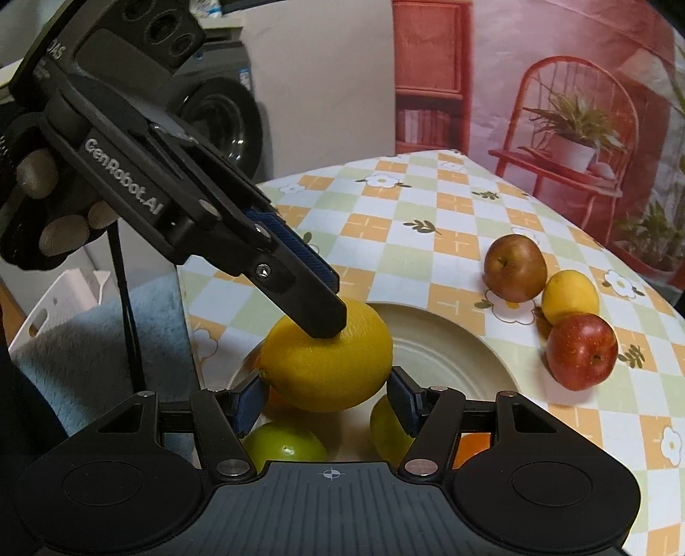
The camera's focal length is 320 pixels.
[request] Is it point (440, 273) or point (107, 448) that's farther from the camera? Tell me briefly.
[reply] I'd go with point (440, 273).
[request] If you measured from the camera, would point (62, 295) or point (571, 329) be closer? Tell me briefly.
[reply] point (571, 329)
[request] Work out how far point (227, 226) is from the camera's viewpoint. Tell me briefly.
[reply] It's roughly 3.9 in from the lens.
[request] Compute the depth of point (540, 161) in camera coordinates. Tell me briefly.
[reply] Maybe 27.3 in.
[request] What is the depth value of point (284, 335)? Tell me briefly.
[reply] 5.0 in from the camera.
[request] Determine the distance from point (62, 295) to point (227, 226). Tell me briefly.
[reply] Somewhere around 32.9 in.
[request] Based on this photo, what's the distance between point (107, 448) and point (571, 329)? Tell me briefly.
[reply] It's about 10.4 in.
